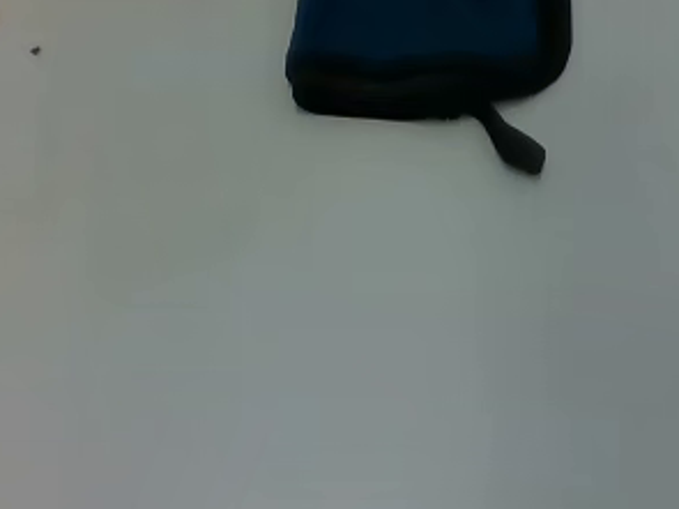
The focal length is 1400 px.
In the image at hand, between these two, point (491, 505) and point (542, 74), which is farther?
point (542, 74)

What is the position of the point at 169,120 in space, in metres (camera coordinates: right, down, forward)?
(-0.067, -0.053, 0.560)

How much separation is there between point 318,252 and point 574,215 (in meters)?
0.098

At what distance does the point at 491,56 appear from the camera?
549 millimetres

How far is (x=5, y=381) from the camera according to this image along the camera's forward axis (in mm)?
511

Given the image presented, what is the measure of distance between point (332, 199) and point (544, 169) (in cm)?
8.3

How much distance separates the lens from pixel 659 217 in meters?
0.525

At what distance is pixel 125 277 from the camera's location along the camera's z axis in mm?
528

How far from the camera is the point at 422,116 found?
0.552m

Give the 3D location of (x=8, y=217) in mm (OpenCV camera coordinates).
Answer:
(-126, -14, 544)

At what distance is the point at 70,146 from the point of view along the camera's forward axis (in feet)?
1.829

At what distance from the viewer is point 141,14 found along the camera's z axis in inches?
23.06

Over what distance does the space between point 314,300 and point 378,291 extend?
24 millimetres

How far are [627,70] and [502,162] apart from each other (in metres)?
0.066

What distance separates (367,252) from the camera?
52.6 cm

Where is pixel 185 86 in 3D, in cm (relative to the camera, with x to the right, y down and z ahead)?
(-6.2, -6.8, 56.7)

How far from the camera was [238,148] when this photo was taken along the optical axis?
1.811 feet

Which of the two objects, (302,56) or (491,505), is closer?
(491,505)

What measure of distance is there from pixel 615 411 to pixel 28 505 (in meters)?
0.205

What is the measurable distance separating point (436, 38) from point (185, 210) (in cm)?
12.0
